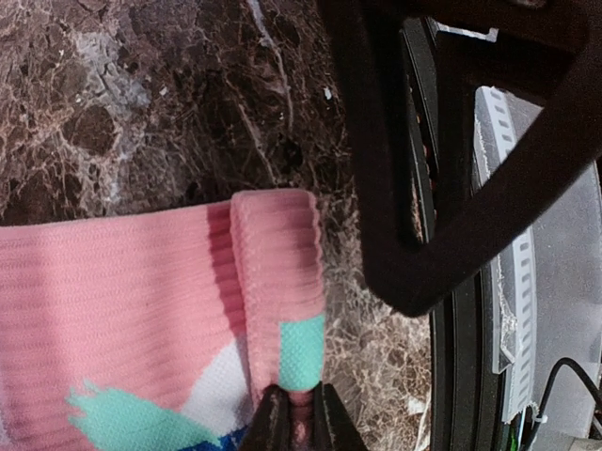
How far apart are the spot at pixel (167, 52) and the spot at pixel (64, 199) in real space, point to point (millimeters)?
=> approximately 59 millimeters
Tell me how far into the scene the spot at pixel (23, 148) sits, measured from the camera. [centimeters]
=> approximately 7.1 centimeters
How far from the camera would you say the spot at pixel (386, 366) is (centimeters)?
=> approximately 12.2 centimeters
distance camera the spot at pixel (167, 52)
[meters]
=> approximately 0.094 meters
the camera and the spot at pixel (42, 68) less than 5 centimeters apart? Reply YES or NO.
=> NO
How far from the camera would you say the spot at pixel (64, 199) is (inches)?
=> approximately 3.0 inches
